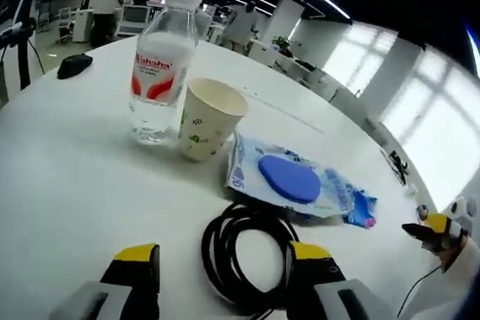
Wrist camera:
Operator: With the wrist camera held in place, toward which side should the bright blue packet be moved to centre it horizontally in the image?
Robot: Left.
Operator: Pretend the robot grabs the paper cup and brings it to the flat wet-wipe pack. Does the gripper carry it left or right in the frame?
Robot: Right.
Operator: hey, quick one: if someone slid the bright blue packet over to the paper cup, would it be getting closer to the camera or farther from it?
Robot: Closer.
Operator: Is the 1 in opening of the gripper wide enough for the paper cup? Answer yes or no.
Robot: No.
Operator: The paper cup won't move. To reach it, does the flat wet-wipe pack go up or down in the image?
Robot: Up.
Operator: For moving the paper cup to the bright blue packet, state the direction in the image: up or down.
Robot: Down.
